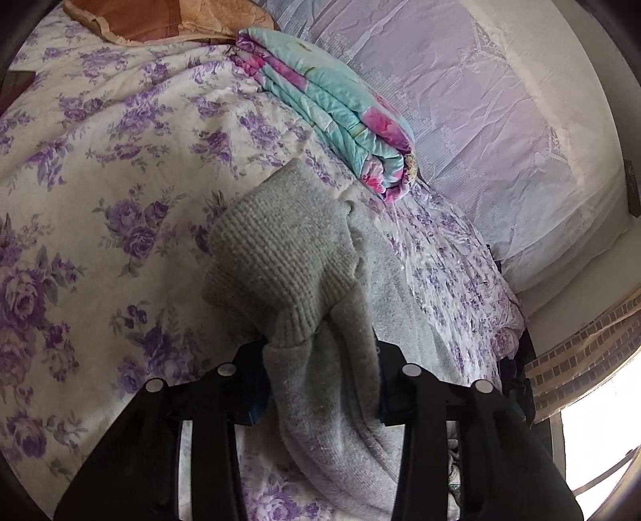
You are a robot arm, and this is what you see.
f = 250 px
The estimated depth of pixel 242,114 from the camera is 0.23 metres.
Measured point to point, pixel 242,114 and pixel 279,225 are 0.22 metres apart.
Checking pixel 226,121 against pixel 257,260, the farther from the camera turns out to be pixel 226,121.
